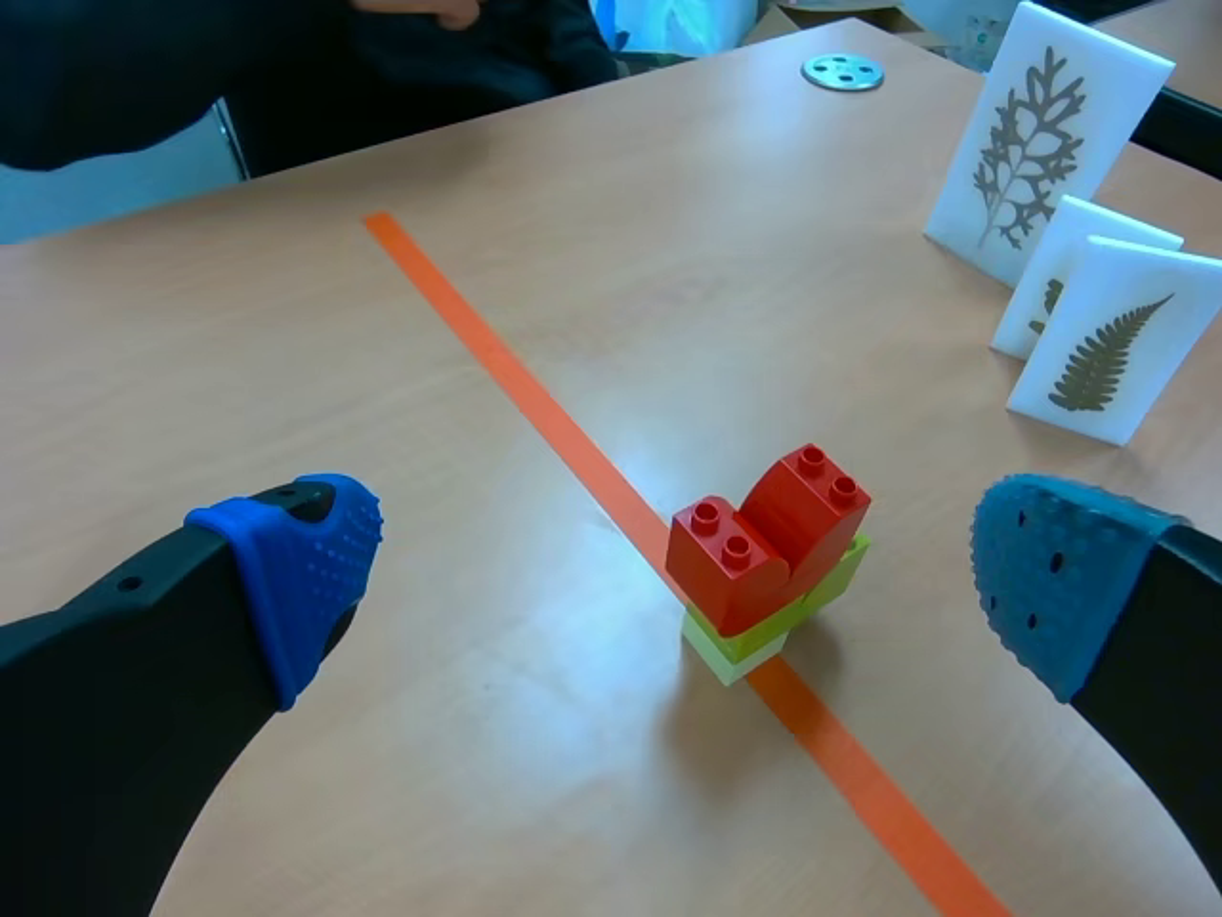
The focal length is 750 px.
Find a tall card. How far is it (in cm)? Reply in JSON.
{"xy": [1066, 94], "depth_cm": 42.1}
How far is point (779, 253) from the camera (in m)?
0.487
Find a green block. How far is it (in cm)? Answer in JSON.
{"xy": [736, 648], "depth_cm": 28.1}
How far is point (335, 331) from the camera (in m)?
0.435
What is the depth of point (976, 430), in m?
0.398
